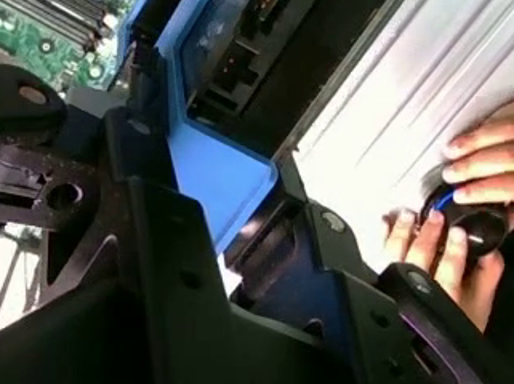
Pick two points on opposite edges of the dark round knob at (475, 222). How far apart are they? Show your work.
Physical size: about 6.1 cm
Opposite edges: (435, 190), (500, 242)
Apparent size = sqrt((500 - 435)^2 + (242 - 190)^2) = 83 px
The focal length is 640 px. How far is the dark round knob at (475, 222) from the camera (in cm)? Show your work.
Depth = focal length * physical size / apparent size = 640 * 6.1 / 83 = 47.0 cm
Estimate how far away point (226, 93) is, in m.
0.136
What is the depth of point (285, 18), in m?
0.127
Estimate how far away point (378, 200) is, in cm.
53.0
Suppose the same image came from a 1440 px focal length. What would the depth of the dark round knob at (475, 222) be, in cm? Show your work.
Depth = focal length * physical size / apparent size = 1440 * 6.1 / 83 = 105.8 cm
